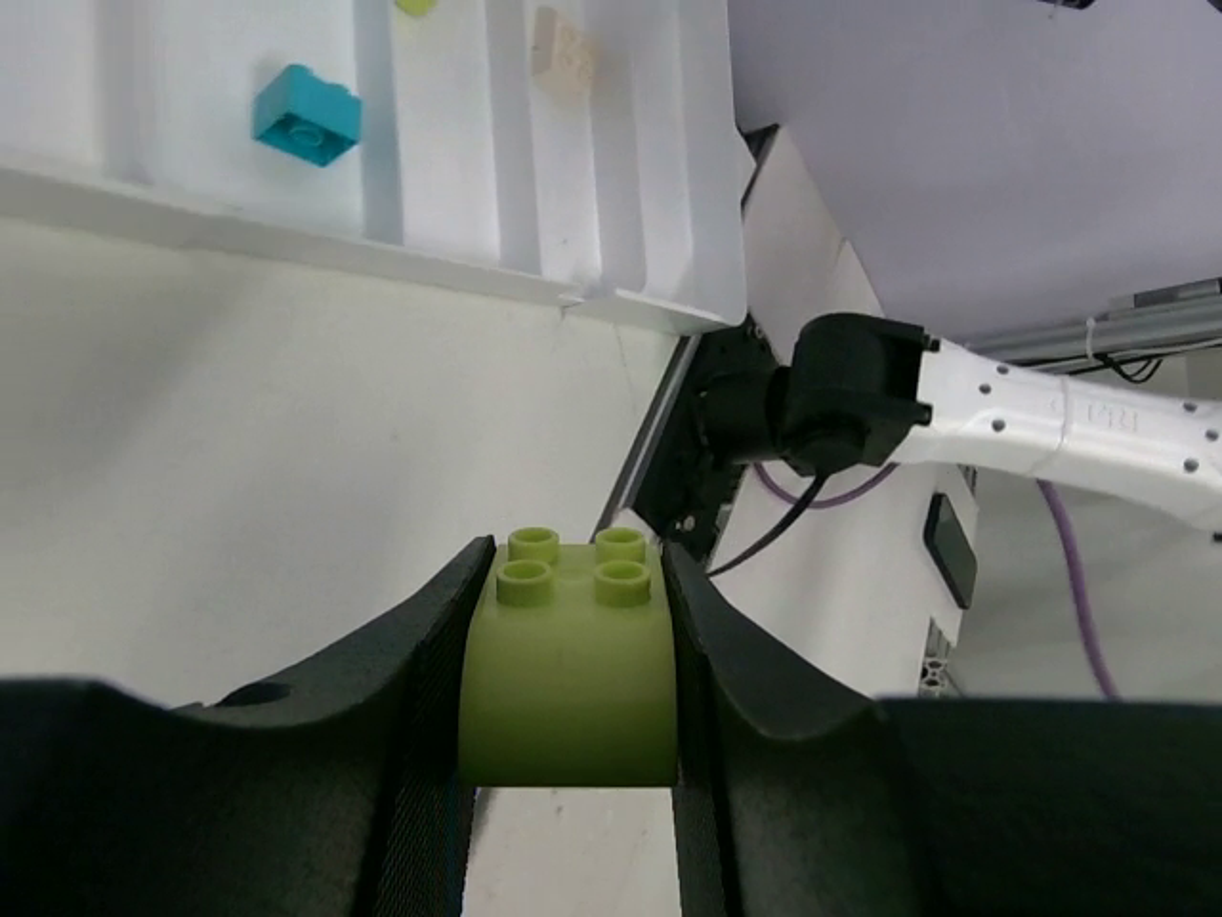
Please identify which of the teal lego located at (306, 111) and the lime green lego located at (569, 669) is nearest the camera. The lime green lego
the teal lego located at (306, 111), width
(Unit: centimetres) 4.2 centimetres
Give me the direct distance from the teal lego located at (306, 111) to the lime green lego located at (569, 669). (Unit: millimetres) 272 millimetres
